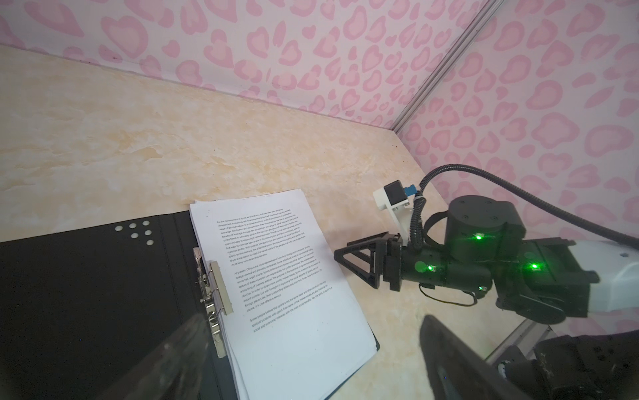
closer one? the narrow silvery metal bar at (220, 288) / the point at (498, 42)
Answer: the narrow silvery metal bar at (220, 288)
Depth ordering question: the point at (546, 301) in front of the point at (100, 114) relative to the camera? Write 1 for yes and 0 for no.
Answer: 1
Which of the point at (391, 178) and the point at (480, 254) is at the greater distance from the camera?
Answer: the point at (391, 178)
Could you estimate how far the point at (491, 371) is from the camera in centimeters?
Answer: about 6 centimeters
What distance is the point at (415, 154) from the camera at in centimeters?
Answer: about 92 centimeters
